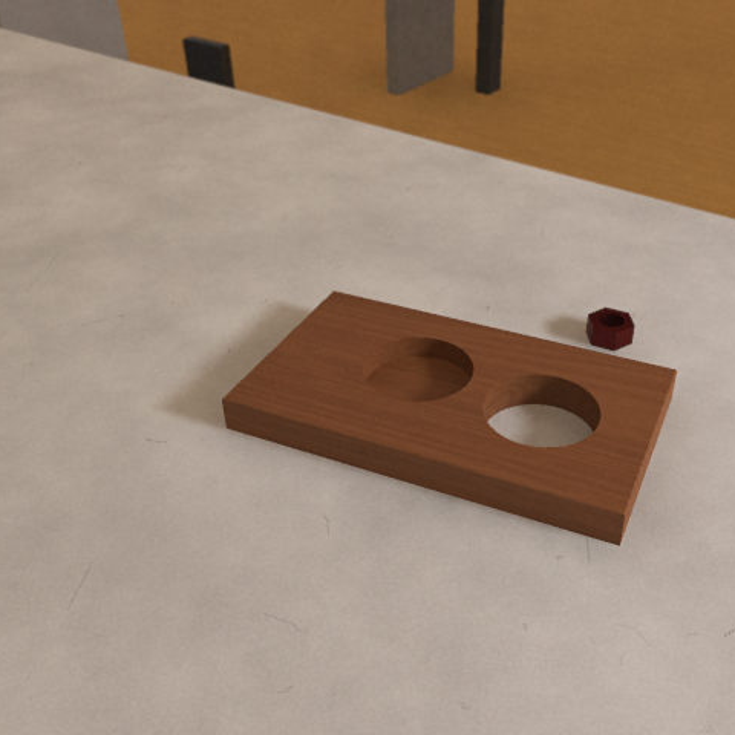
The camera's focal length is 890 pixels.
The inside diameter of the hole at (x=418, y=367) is 3.8 cm.
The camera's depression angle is 35 degrees.
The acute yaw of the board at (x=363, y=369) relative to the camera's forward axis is 62 degrees.
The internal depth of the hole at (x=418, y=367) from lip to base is 0.8 cm.
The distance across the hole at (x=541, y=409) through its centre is 3.8 cm.
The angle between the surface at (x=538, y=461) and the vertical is 90 degrees.
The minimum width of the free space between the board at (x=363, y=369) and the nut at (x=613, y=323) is 2.1 cm.
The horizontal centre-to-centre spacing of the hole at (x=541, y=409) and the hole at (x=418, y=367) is 4.6 cm.
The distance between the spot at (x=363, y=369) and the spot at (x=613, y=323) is 10.3 cm.
